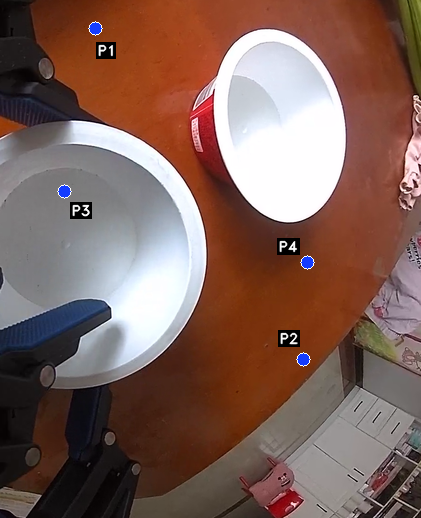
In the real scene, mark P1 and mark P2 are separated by 0.36 metres, point to point.
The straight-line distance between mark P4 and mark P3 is 0.22 metres.
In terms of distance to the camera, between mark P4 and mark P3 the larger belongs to mark P4.
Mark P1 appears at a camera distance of 0.12 metres.
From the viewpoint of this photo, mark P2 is 0.32 metres away.
